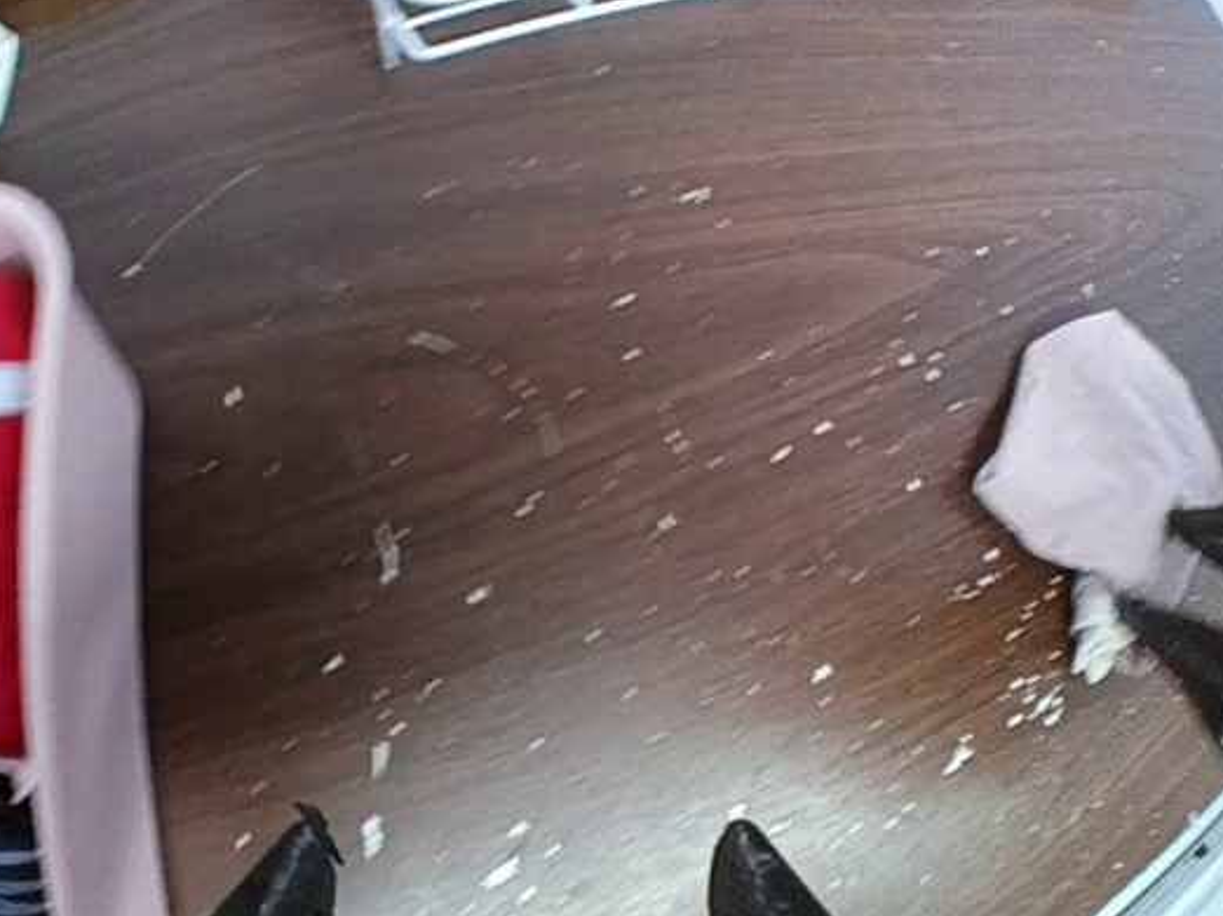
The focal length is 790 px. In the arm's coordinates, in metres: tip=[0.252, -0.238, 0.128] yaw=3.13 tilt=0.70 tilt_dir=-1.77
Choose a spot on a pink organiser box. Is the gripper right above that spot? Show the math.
Pink organiser box: at (95, 785)
Going straight down, the gripper lands at: (454, 753)
Error right in the image ≈ -0.080 m
Error up in the image ≈ -0.005 m
Image right, in the arm's axes = (cos(yaw), sin(yaw)) = (cos(3.13), sin(3.13)) = (-1.000, 0.012)
Image up, in the arm's axes = (-sin(yaw), cos(yaw)) = (-0.012, -1.000)
Move = error right × image right + error up × image up = -0.080 × (-1.000, 0.012) + (-0.005) × (-0.012, -1.000) = (0.080, 0.004) m
Target = tip + move = (0.252, -0.238) + (0.080, 0.004) = (0.332, -0.234) m
Distance to move = √(0.080² + 0.004²) = 0.080 m
Lined up (within 0.02 m)? 0.080 ≥ 0.02, so no
